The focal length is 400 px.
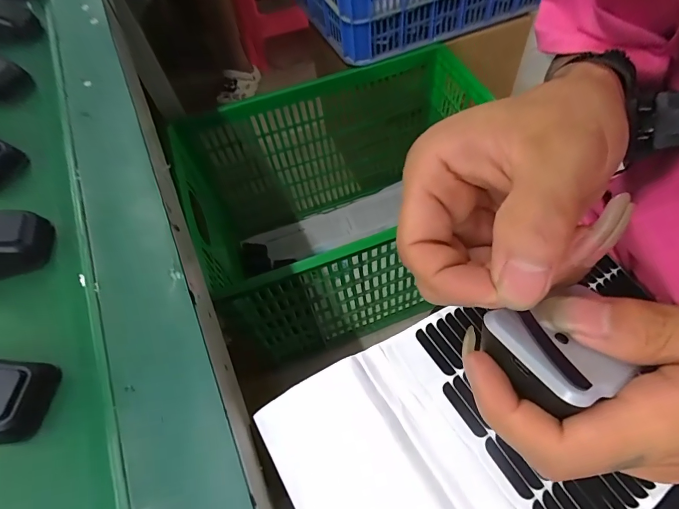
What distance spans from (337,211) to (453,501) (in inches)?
40.00

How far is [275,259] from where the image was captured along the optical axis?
1086mm

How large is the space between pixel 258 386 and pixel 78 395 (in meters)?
0.725

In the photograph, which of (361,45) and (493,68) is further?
(493,68)

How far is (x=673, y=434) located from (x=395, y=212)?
1060mm

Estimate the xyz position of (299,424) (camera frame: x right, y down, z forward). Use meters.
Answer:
(-0.022, 0.098, 0.226)

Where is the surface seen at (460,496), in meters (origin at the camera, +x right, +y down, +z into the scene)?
(0.067, 0.133, 0.207)

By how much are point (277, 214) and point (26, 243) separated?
0.878 meters

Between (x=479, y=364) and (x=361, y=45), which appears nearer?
(x=479, y=364)

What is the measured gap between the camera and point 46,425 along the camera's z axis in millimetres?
229

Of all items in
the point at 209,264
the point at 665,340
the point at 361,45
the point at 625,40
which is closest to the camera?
the point at 665,340

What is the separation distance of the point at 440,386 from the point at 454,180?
5.87 inches

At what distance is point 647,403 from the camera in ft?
0.365

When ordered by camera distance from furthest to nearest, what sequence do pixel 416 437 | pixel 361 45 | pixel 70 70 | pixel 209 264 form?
pixel 361 45 → pixel 209 264 → pixel 70 70 → pixel 416 437

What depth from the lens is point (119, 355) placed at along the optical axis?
0.238 metres

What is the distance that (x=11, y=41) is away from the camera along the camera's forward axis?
445 mm

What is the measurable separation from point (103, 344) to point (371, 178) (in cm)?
100.9

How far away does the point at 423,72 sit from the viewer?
3.071 feet

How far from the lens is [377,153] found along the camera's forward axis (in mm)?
1112

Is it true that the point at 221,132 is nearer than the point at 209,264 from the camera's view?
No

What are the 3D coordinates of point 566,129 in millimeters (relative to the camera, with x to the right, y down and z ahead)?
(79, -44, 133)

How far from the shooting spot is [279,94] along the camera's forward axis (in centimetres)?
90.9

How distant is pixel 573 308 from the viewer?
13.5 cm
